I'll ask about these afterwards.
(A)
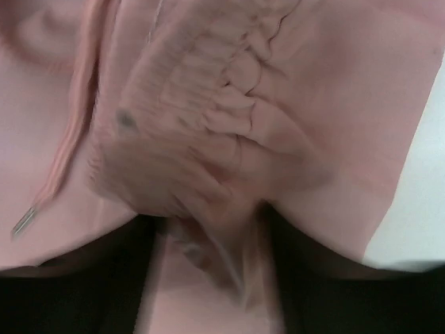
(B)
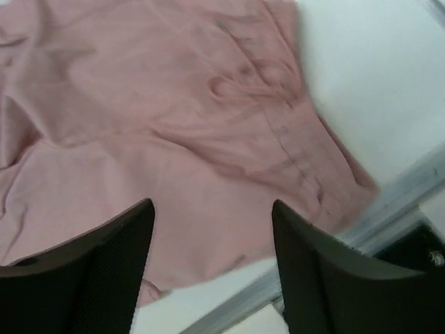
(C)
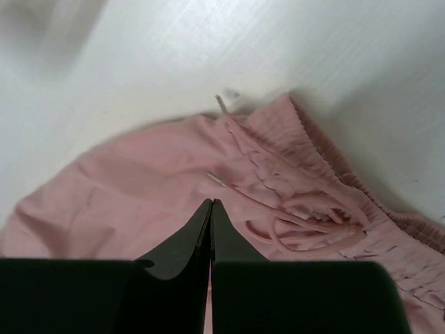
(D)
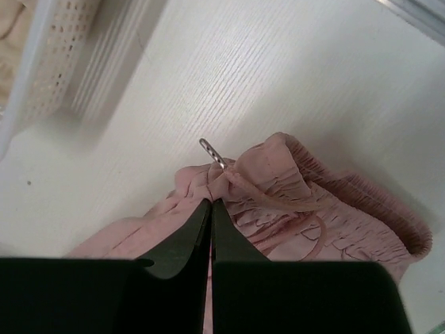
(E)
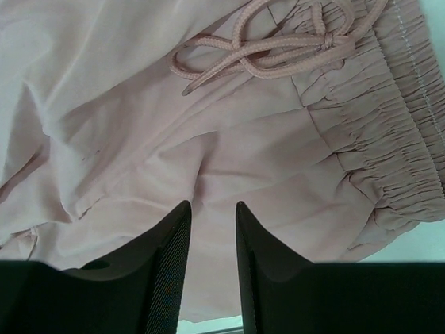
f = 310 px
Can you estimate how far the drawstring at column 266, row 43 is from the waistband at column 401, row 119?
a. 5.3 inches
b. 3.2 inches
b.
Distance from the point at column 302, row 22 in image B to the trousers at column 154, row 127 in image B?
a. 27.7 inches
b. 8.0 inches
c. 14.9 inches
b.
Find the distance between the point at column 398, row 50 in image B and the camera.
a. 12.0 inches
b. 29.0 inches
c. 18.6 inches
a.
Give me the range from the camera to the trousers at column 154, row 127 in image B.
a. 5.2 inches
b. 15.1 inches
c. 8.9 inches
b.
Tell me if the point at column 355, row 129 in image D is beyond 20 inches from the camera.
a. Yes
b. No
b.
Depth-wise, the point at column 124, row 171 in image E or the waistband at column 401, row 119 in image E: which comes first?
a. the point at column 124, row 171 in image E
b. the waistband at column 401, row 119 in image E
b.
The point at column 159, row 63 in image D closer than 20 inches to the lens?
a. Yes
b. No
a.
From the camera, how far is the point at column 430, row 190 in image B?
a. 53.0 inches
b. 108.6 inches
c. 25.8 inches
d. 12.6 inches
d.
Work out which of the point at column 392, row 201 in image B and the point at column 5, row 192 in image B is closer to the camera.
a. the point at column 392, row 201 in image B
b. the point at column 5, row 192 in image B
a.
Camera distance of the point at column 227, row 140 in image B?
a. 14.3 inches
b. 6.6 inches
a.
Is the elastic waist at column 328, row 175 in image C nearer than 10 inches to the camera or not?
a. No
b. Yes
b.
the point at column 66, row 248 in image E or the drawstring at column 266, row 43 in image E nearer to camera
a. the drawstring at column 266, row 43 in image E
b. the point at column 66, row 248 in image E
a.
